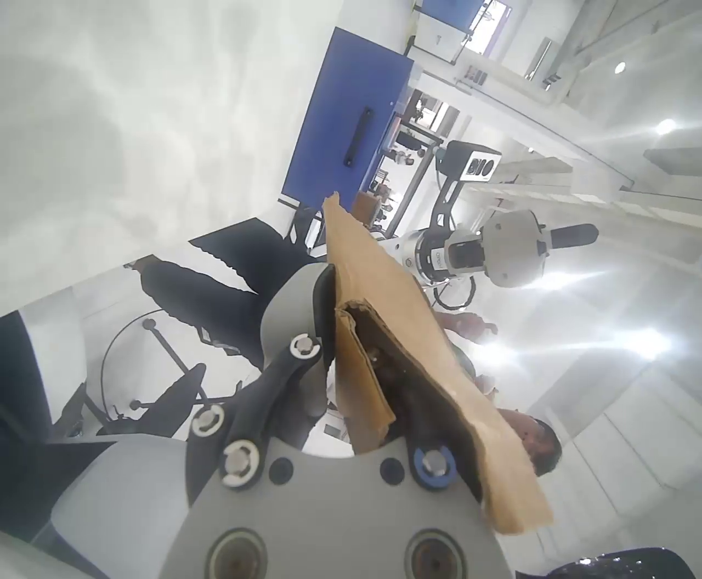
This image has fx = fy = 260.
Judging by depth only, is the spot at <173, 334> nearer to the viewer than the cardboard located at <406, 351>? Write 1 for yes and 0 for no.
0
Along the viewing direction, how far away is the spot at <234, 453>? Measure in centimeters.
Roughly 6 cm.
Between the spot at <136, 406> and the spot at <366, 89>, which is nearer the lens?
The spot at <366, 89>.
